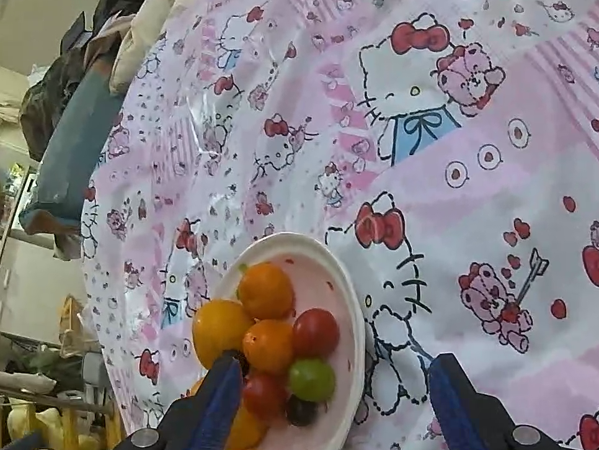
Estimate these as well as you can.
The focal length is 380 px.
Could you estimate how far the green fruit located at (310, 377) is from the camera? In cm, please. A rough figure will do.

Roughly 24 centimetres.

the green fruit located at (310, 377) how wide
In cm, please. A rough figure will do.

About 3 centimetres across.

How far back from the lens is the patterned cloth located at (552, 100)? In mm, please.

It's roughly 170 millimetres from the lens.

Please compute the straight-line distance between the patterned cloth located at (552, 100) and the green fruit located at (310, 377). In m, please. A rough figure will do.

Around 0.22 metres.

